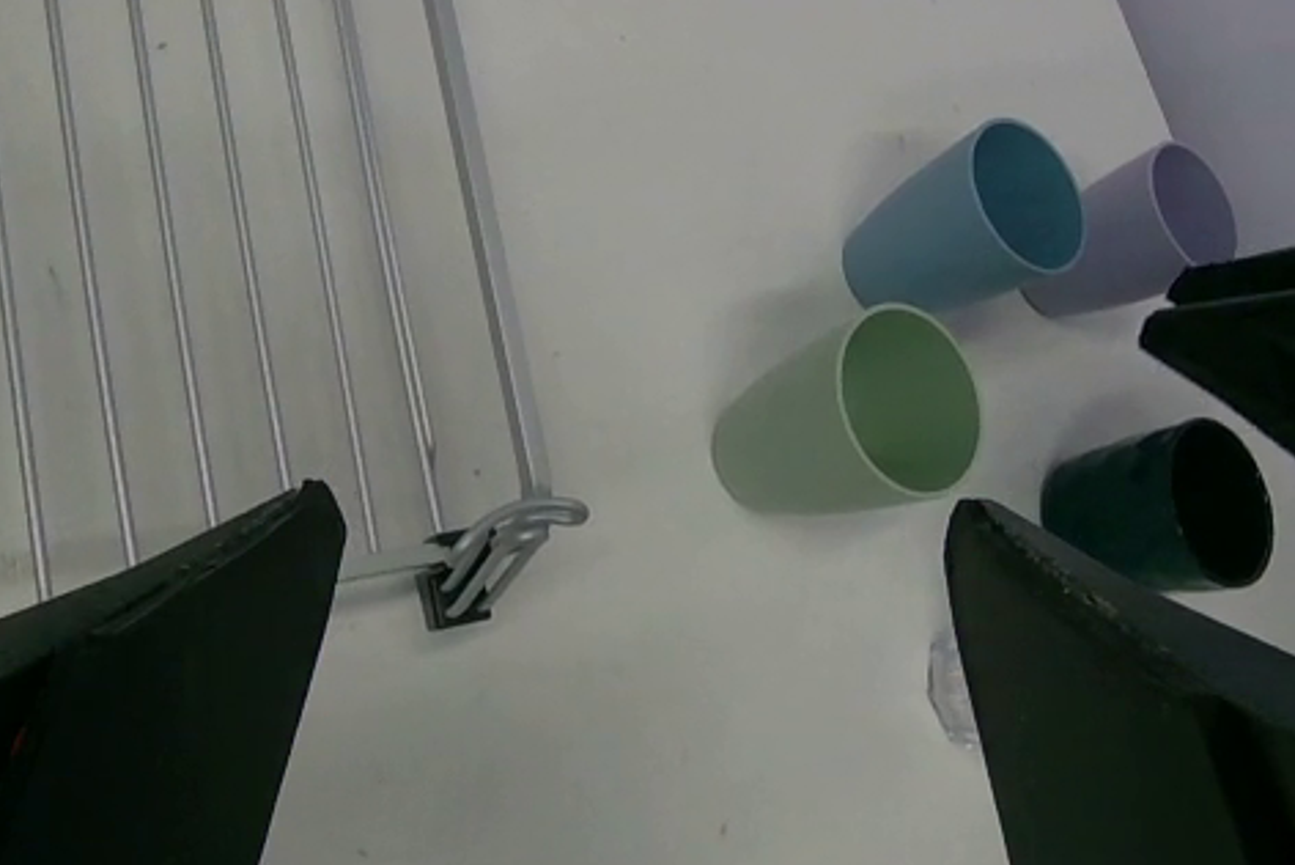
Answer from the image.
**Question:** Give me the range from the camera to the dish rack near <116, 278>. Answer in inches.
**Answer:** 14.7 in.

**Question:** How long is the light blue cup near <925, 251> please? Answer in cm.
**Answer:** 12.0 cm.

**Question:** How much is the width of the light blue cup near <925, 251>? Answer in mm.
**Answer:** 68 mm.

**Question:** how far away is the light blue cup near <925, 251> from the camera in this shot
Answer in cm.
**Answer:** 51.0 cm.

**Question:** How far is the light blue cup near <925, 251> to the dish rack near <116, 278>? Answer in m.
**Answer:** 0.343 m.

